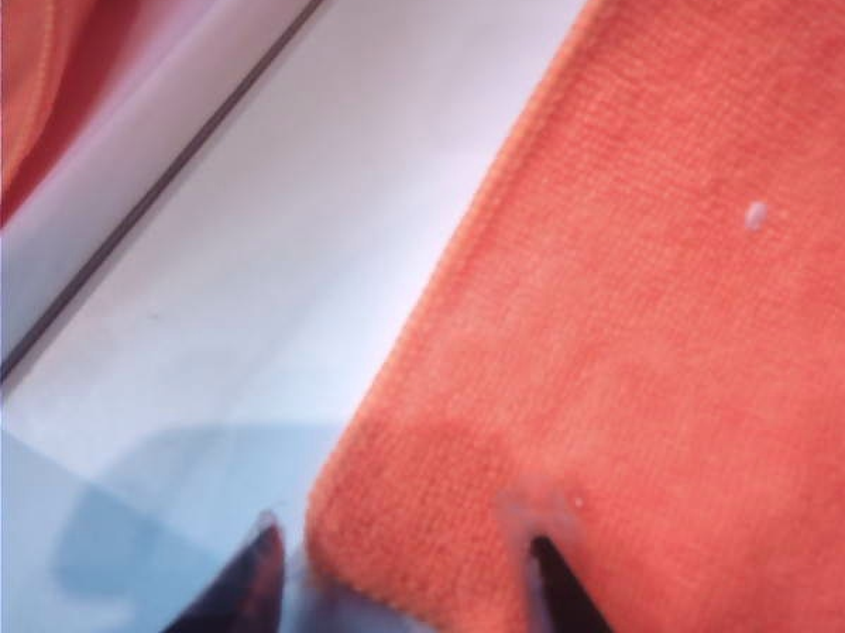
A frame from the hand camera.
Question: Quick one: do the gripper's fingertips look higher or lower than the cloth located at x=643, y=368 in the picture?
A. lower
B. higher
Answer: A

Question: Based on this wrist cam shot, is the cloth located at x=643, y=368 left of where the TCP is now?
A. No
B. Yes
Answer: A

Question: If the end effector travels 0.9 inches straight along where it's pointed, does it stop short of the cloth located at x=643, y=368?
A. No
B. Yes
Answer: B

